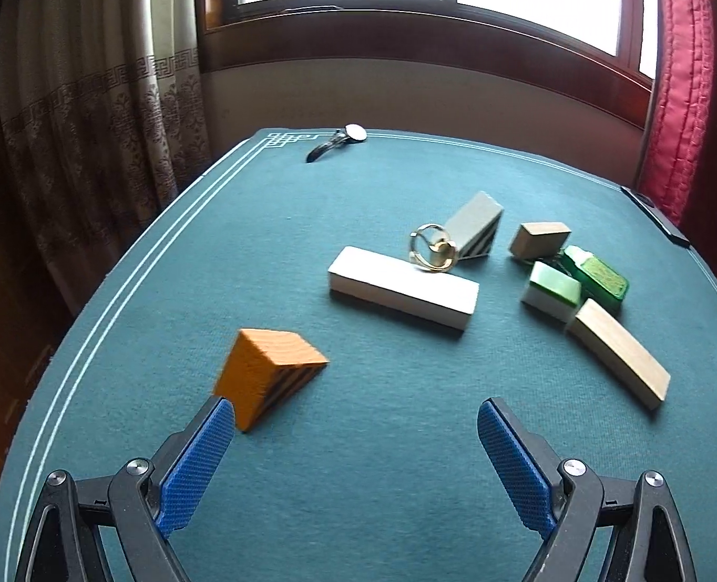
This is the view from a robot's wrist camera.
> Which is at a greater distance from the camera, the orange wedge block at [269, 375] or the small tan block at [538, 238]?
the small tan block
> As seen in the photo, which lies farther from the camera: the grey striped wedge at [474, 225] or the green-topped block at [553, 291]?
the grey striped wedge
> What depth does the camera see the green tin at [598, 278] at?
20.0 centimetres
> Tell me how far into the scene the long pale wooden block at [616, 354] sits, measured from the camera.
15.6 centimetres
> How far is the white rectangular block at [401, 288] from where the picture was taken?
18.9 centimetres
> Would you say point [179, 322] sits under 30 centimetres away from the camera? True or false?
true
